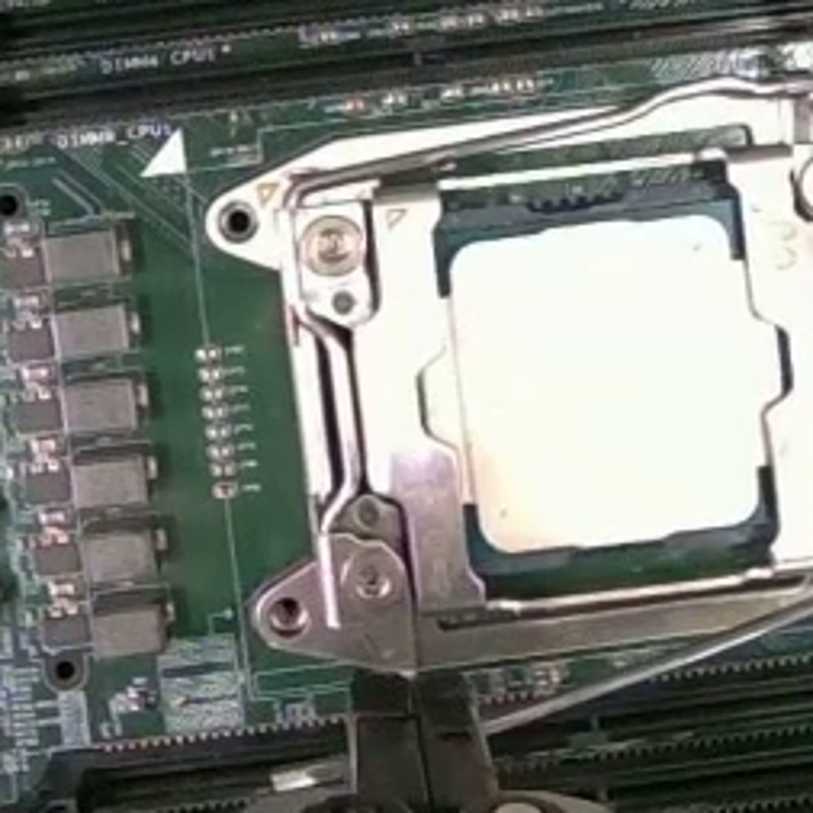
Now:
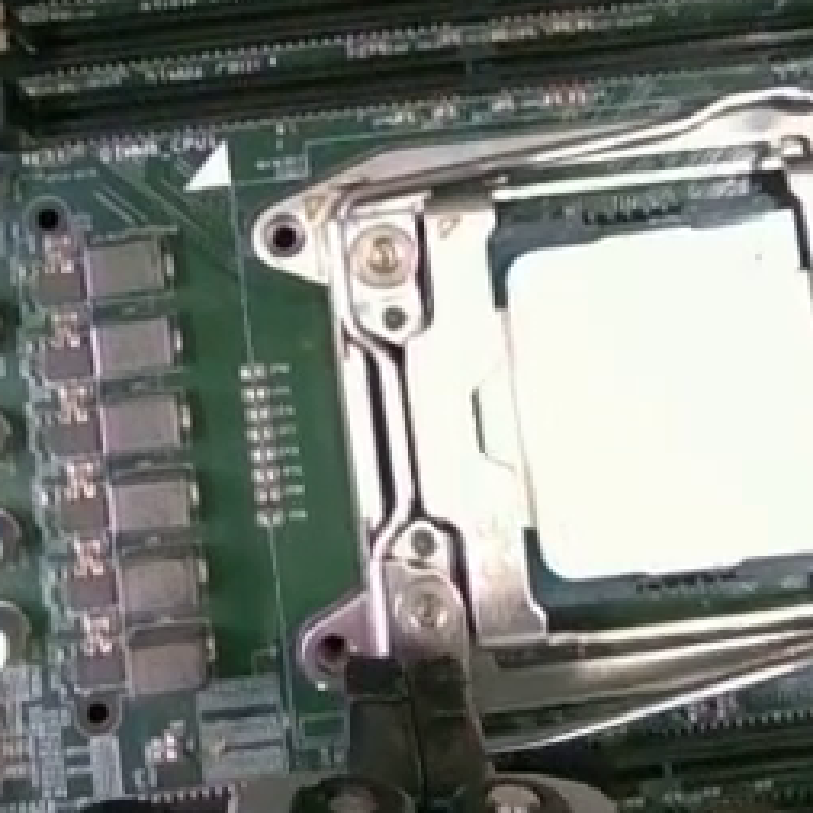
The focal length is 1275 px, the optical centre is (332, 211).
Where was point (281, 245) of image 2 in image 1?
[234, 230]
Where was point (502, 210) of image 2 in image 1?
[449, 198]
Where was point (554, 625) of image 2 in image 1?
[491, 592]
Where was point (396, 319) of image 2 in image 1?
[345, 304]
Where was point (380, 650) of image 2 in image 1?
[330, 616]
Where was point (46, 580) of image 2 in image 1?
[14, 548]
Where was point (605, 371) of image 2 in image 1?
[544, 357]
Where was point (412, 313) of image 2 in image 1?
[361, 298]
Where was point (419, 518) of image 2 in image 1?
[365, 493]
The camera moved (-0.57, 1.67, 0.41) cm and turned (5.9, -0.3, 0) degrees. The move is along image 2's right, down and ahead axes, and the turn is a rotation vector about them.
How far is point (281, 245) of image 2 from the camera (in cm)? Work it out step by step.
Same point in image 1: (234, 230)
Lens distortion: small
Corrected for the turn = (234, 230) rotated by (-5.9, 0.3, 0) degrees = (240, 362)
Shift in y = 362 − 245 = 117 px
Pixels from centre = 362 − 211 = 151 px
Depth = (focal length × move down − pixels from centre × move ahead) / shift = (1275 × 1.67 − 151 × 0.41) / 117 = (2129.25 − 61.91) / 117 = 2067.34 / 117 = 17.7 cm
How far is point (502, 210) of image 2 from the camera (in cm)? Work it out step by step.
Same point in image 1: (449, 198)
Lens distortion: small
Corrected for the turn = (449, 198) rotated by (-5.9, 0.3, 0) degrees = (456, 330)
Shift in y = 330 − 210 = 120 px
Pixels from centre = 330 − 211 = 119 px
Depth = (focal length × move down − pixels from centre × move ahead) / shift = (1275 × 1.67 − 119 × 0.41) / 120 = (2129.25 − 48.79) / 120 = 2080.46 / 120 = 17.3 cm
